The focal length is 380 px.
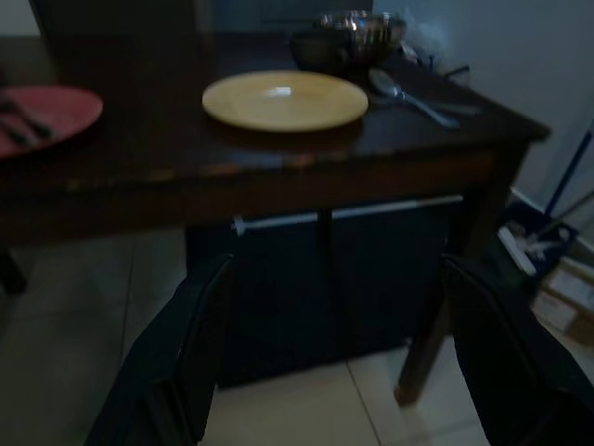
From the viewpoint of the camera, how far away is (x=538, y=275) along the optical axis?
1110 mm

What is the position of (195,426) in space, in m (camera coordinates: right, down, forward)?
(-0.020, 0.041, 0.074)

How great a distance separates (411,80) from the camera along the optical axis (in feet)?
1.87

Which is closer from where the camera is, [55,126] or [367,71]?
[55,126]

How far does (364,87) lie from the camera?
54.0cm

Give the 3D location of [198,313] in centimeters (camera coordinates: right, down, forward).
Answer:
(-2.0, 2.0, 7.7)

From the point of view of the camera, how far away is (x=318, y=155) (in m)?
0.37

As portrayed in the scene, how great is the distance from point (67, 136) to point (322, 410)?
746mm

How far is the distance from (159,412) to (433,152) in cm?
39.9

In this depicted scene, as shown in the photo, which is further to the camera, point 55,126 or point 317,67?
point 317,67

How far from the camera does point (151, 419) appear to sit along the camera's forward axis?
0.06 meters

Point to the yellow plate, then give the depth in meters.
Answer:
(285,99), 0.490 meters

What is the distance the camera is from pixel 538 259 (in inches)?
46.32

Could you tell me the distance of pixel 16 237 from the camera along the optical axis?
340 mm

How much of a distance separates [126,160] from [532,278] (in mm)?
1166

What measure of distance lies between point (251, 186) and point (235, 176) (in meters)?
0.02

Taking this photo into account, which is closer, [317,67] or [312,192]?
[312,192]

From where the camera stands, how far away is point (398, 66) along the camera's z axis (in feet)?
2.08
